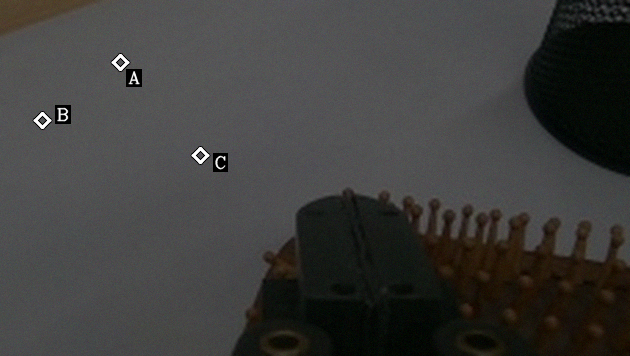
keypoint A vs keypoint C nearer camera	keypoint C
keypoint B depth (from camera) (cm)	22
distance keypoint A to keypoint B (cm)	4
